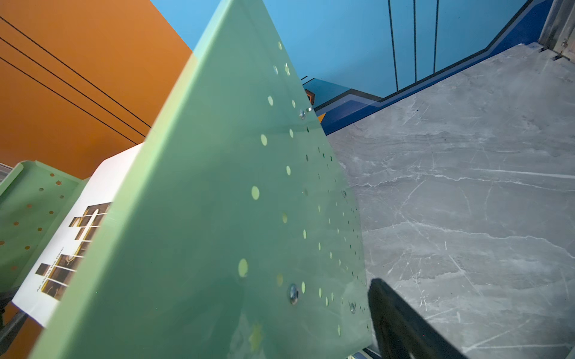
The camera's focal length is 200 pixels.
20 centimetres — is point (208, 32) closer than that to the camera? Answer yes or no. yes
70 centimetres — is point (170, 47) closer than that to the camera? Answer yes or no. yes
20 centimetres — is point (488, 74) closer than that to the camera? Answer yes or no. no
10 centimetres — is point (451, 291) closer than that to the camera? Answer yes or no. no
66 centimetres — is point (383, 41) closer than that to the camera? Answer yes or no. yes
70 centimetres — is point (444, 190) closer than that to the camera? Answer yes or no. yes
